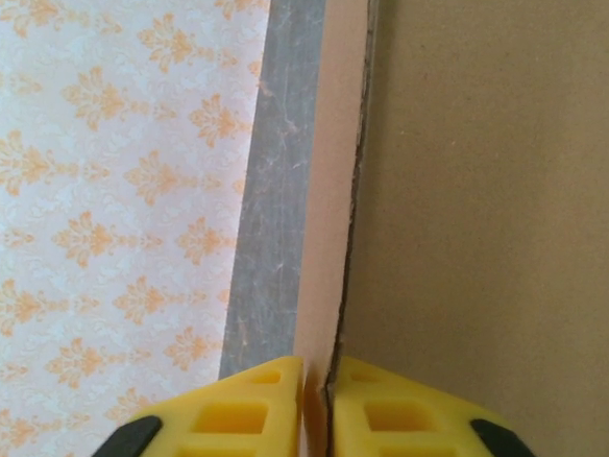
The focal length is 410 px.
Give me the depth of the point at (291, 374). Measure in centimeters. Maybe 8.1 cm.
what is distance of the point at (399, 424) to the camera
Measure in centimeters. The camera is 7.3 cm from the point at (399, 424).
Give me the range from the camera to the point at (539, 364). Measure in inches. It's 4.8 in away.
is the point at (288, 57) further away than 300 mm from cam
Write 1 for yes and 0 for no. 1
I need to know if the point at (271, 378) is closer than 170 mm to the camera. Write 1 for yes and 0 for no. 1
